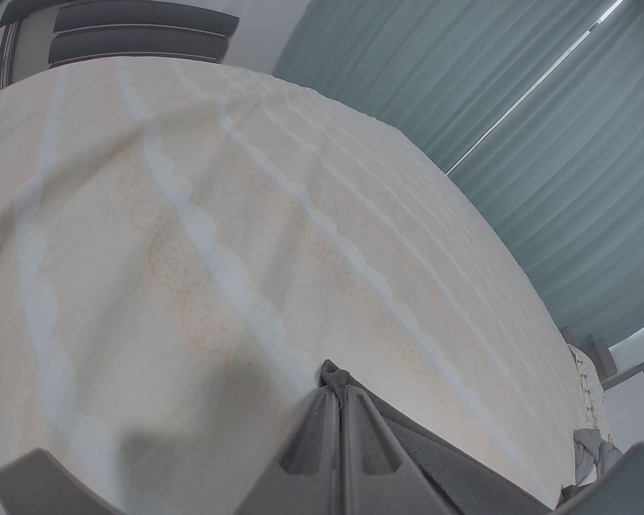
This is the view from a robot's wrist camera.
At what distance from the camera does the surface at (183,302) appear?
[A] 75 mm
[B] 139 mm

A

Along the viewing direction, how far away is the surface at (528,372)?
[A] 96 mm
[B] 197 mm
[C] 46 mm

B

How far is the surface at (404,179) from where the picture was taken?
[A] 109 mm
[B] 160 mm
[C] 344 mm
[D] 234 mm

C

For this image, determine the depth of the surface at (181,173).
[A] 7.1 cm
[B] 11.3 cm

B

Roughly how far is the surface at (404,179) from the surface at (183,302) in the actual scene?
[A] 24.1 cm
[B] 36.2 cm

B

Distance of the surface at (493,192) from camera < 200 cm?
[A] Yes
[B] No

A

